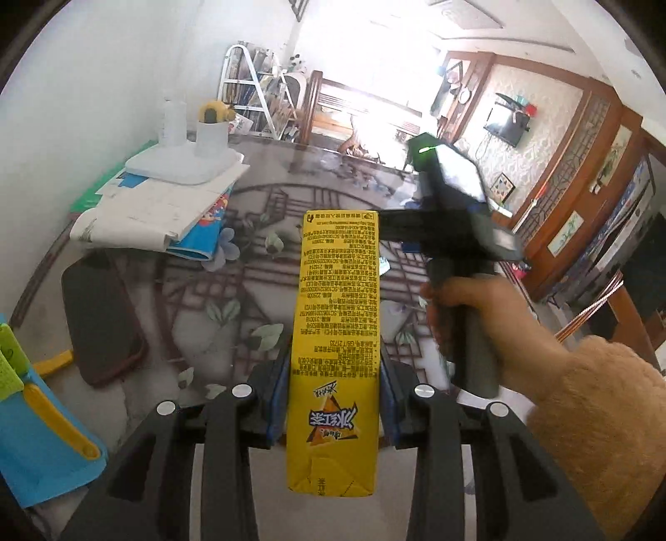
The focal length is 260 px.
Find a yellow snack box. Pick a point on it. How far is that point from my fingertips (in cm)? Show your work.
Where the fingertips would meet: at (332, 347), depth ≈ 13.1 cm
Yellow snack box: at (334, 384), depth ≈ 9.3 cm
Forward = object depth - fingertip depth = 9.3 - 13.1 = -3.8 cm
Right of the fingertips ≈ 0.1 cm
Down from the fingertips ≈ 0.5 cm
Total distance = √(forward² + right² + down²) = √((-3.8)² + 0.1² + 0.5²) = 3.8 cm
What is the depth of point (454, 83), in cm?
308.1
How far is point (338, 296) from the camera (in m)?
0.107
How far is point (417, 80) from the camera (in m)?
3.460
